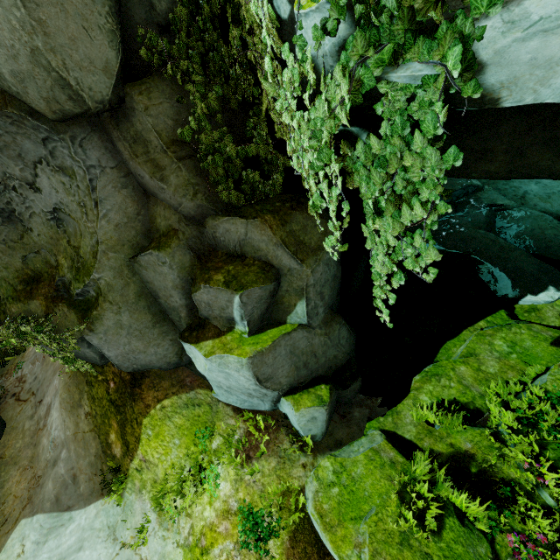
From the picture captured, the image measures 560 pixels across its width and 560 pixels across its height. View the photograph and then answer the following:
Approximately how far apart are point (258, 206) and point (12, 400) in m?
11.7

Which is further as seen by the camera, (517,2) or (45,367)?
(45,367)

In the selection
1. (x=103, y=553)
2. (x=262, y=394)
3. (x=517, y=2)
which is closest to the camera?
(x=517, y=2)

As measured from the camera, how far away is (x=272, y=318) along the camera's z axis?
5.96 metres

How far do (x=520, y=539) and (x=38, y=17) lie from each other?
10756 millimetres

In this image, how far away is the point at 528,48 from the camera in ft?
6.06

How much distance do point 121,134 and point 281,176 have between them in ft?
10.1

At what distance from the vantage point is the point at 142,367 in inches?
277

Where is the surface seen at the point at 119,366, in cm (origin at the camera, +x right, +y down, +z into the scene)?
(-397, 213, 693)

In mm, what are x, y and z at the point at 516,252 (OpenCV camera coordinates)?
(8374, -975, 9906)

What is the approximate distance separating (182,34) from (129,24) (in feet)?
2.73

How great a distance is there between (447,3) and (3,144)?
23.7ft

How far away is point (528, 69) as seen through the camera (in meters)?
1.92

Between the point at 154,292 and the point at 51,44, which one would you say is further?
the point at 154,292

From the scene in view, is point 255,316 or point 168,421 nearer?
point 255,316

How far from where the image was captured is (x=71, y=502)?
7305 millimetres

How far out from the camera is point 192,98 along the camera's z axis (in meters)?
4.78

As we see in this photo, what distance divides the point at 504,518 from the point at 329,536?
304 cm

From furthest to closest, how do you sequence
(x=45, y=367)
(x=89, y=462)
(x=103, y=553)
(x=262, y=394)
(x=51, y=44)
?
(x=45, y=367) → (x=89, y=462) → (x=103, y=553) → (x=262, y=394) → (x=51, y=44)

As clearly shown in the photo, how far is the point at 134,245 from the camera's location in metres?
6.06

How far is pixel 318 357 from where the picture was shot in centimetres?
645

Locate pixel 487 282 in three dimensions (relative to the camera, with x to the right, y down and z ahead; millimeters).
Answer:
(6970, 73, 9391)

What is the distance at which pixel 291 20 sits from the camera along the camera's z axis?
12.4 feet
